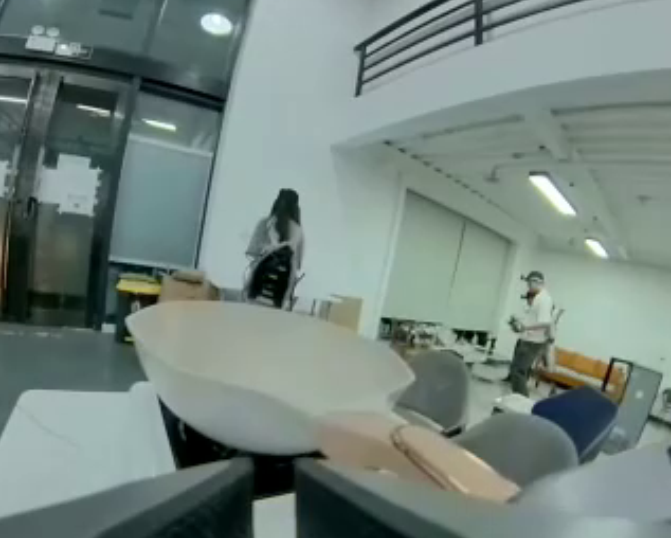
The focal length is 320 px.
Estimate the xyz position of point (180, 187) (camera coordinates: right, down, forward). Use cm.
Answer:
(-146.3, -82.1, 282.4)

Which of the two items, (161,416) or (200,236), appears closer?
(161,416)

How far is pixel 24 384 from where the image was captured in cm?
130.1

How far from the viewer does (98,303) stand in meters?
2.440

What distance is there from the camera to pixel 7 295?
194.4cm

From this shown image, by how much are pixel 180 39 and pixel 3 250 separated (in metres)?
2.662

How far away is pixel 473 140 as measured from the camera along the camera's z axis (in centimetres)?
304.3

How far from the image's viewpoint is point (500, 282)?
5.704m

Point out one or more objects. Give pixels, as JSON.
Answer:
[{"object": "pan", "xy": [261, 375]}]

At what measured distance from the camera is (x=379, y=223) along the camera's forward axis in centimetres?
379.1

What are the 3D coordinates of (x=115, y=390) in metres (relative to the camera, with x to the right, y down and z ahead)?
(-1.340, 0.745, 1.578)

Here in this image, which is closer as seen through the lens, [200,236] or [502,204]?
[200,236]

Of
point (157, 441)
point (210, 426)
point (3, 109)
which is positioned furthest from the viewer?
point (3, 109)

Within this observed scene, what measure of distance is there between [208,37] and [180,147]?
1252 mm

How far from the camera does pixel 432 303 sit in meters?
4.736

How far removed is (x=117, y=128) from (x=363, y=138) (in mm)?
2320

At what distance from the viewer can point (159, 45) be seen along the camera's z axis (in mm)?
2516

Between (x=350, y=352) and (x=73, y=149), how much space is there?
314.9 centimetres
